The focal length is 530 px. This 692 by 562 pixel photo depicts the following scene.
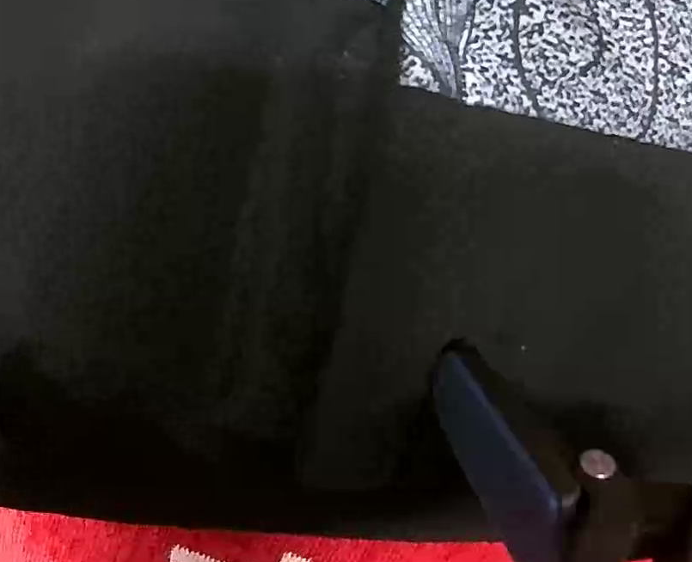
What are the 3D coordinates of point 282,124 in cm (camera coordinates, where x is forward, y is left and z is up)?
(11.9, 1.4, 3.6)

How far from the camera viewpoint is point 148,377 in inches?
4.81

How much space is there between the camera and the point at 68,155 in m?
0.117

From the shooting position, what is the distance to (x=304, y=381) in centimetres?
12.2

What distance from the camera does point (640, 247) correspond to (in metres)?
0.125

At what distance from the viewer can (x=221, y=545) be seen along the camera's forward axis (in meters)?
0.138

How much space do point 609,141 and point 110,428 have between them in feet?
0.479

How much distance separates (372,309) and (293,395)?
1.06 inches

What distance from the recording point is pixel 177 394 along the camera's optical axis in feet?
0.403

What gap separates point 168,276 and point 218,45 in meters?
0.058

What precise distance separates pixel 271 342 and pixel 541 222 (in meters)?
0.070

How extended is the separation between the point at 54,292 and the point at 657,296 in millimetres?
158

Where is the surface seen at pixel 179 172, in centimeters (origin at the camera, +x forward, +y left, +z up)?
(11.8, 3.9, 2.5)

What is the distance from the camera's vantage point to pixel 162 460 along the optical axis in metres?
0.124

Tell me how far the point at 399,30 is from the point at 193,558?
0.153 m

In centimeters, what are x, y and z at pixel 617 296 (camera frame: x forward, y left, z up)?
(12.5, -7.2, -0.6)

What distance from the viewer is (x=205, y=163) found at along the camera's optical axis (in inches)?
4.68

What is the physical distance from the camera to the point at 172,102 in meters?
0.116
